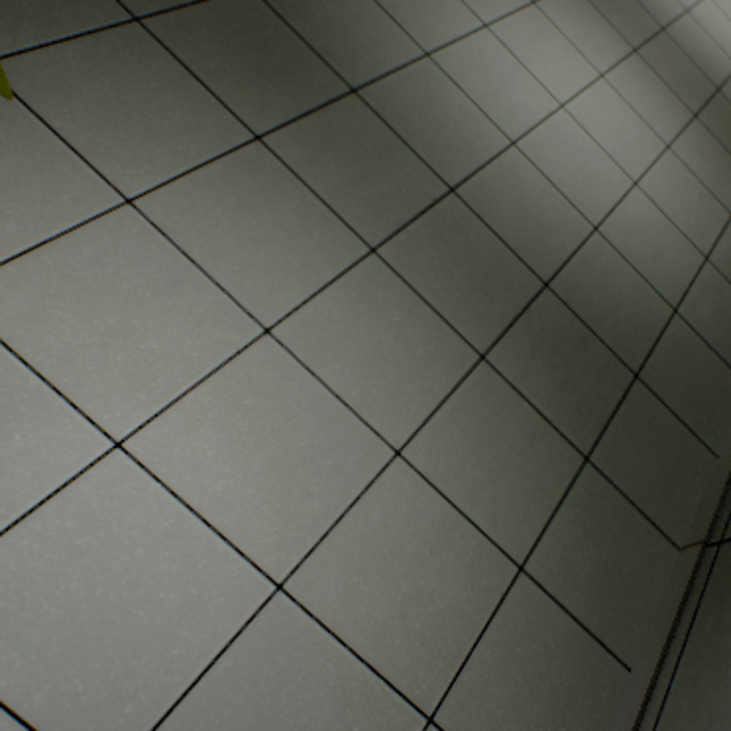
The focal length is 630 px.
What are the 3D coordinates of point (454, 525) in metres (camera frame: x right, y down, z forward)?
(0.26, 0.46, 1.76)

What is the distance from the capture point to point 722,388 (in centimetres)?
251

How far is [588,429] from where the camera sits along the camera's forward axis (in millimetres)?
2115

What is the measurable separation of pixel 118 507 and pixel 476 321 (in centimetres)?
124

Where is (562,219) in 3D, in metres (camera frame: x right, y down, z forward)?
(0.84, -0.60, 2.60)

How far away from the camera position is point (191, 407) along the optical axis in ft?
5.45

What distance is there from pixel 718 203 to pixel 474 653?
2.78 metres

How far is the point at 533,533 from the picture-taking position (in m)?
1.84

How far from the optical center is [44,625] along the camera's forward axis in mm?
1335

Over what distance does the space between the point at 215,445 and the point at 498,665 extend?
0.95 meters

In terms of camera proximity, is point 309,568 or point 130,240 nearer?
point 309,568

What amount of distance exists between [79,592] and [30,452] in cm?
33

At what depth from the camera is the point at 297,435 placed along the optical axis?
5.66 ft

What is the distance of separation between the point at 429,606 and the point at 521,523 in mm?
410

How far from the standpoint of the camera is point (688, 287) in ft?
8.99

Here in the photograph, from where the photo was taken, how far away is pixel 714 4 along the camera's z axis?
14.4ft

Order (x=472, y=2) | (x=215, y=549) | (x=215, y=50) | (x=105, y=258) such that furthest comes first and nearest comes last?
1. (x=472, y=2)
2. (x=215, y=50)
3. (x=105, y=258)
4. (x=215, y=549)

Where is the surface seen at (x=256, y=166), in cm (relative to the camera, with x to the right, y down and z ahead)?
(-32, -61, 211)

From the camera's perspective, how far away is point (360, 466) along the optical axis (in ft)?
5.72

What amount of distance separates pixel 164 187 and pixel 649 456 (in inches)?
71.2

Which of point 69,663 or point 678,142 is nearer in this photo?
point 69,663

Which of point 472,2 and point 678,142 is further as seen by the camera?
point 678,142

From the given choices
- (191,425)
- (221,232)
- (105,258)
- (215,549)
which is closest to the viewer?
(215,549)
